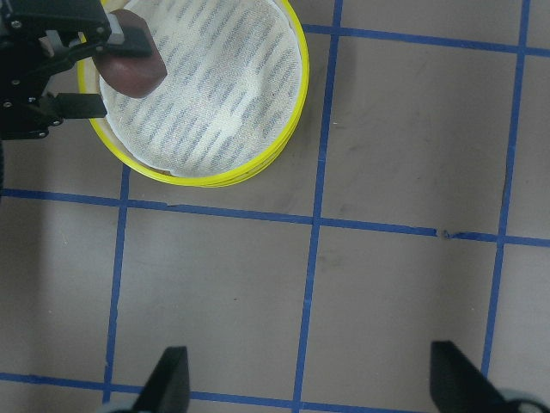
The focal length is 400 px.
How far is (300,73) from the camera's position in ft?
1.293

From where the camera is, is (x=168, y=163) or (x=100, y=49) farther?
(x=168, y=163)

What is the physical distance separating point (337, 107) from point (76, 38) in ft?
1.037

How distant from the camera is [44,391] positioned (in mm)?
507

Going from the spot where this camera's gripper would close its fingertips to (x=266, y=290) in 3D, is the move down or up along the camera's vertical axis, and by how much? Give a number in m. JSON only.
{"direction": "down", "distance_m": 0.050}

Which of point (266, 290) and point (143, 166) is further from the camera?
point (266, 290)

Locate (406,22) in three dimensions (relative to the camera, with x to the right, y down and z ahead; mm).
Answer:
(156, -224, 491)

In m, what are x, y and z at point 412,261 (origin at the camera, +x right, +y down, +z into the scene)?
(0.167, 0.074, 0.503)

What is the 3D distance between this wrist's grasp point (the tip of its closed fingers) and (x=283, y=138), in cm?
26.2

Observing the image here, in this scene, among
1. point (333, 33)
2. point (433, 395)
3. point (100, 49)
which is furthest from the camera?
point (333, 33)

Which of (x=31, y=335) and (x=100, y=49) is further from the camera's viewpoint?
(x=31, y=335)

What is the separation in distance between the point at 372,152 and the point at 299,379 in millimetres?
303

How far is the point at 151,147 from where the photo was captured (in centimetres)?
41.1

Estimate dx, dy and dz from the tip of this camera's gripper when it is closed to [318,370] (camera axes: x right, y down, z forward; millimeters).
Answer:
(38, 153, 348)

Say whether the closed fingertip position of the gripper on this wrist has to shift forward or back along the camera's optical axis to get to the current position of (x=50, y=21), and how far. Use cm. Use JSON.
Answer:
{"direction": "forward", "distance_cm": 6.6}

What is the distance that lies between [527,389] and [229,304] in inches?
15.82

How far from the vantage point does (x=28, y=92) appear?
266 millimetres

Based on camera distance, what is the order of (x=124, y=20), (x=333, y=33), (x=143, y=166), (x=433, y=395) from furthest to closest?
(x=333, y=33), (x=143, y=166), (x=124, y=20), (x=433, y=395)

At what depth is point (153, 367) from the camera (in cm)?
50.6

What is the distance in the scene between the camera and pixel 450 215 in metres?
0.501

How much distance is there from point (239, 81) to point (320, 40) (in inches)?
5.70

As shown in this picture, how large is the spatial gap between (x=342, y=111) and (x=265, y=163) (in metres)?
0.139

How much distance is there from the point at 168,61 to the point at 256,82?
3.64 inches

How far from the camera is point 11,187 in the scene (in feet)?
1.624

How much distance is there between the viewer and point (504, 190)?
49.9cm

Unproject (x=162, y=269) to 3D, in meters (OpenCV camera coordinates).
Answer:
(-0.148, 0.083, 0.501)

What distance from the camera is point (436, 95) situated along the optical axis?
0.495 metres
